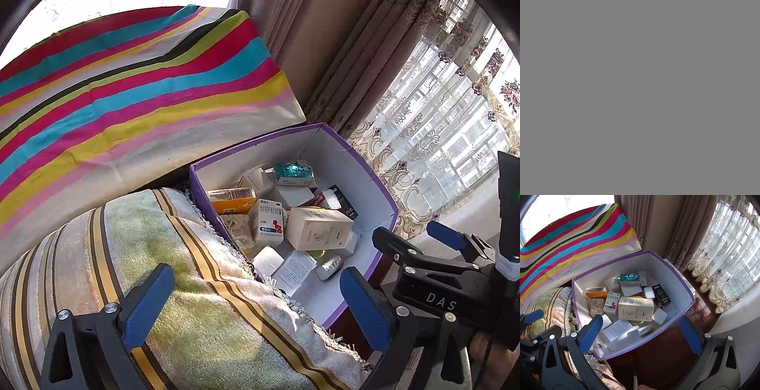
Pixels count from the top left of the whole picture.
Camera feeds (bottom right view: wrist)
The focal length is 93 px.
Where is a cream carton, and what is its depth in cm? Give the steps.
Position in the image: (636, 308)
Edges: (618, 307), (653, 310)
Size in the image = √((653 − 618)² + (310 − 307)²) = 35 px
Actual size ≈ 9.6 cm
Depth = focal length × actual size / size in the image = 93 × 9.6 / 35 = 25.5 cm
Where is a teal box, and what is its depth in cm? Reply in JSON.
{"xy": [630, 279], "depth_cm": 31.5}
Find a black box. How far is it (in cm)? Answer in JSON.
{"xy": [662, 295], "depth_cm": 31.6}
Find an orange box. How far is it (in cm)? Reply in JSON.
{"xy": [596, 292], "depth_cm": 28.1}
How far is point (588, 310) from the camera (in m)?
0.274
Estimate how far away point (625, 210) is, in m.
0.374
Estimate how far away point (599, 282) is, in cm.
31.6
